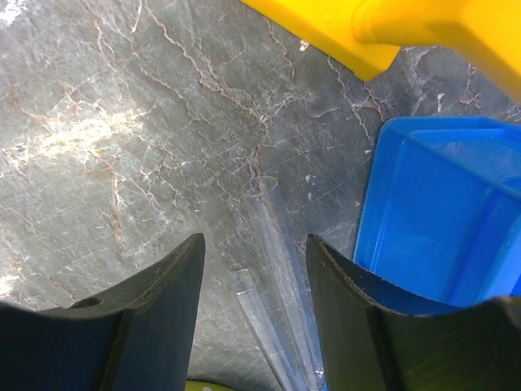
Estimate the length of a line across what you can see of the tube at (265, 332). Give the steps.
True span ≈ 1.8 cm
Edges: (256, 337), (279, 326)
Span in the image = √((279 - 256)² + (337 - 326)²) = 25 px
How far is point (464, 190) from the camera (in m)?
0.107
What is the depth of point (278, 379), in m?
0.243
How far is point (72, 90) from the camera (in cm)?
12.5
